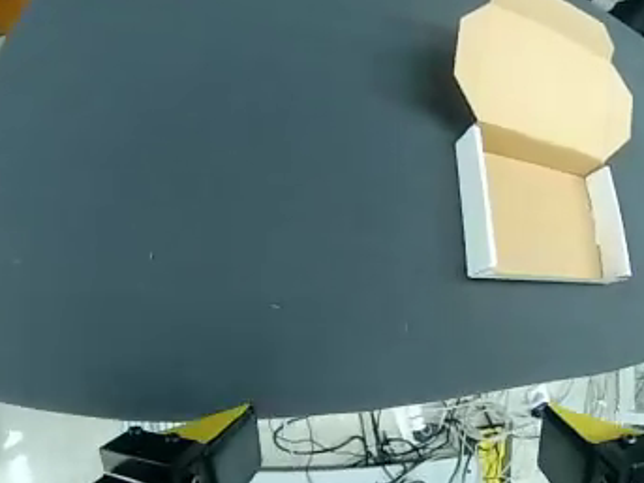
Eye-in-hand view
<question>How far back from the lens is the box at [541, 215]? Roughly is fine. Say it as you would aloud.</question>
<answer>Fifteen inches</answer>
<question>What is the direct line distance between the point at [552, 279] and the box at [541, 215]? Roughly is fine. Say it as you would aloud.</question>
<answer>Three inches</answer>
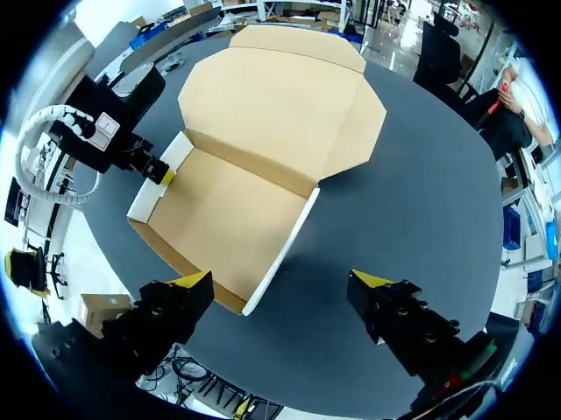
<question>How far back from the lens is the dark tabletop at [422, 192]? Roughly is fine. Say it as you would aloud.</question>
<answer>Eight inches</answer>
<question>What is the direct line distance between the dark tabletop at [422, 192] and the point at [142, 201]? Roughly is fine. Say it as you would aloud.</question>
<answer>Fifteen inches</answer>
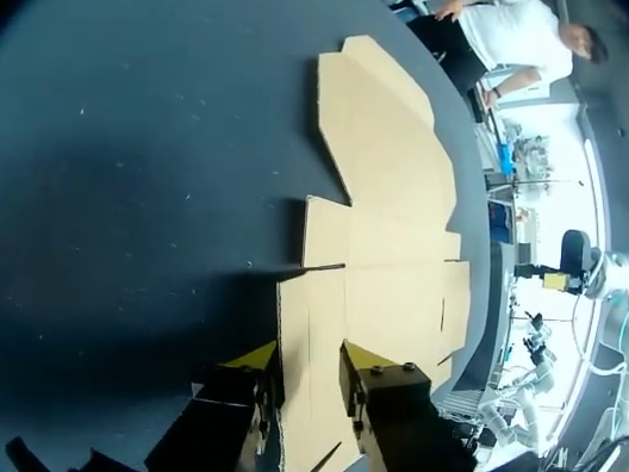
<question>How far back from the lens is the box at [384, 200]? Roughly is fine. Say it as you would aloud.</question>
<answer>Seven inches</answer>
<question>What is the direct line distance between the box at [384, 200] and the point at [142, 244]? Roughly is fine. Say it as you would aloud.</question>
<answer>Six inches</answer>
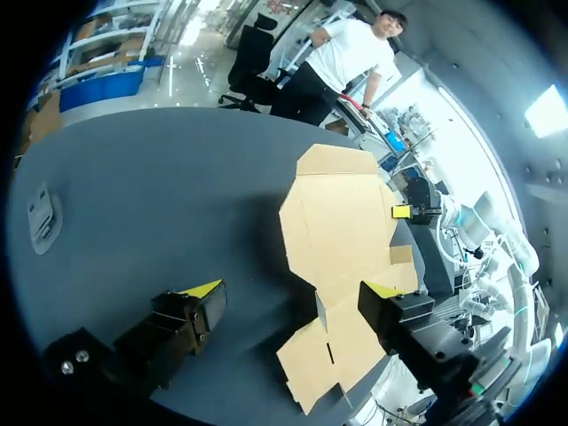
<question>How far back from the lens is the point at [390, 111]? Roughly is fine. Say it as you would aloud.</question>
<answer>One hundred thirty-six inches</answer>
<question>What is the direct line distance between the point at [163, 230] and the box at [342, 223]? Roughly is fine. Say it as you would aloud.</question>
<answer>Nine inches</answer>
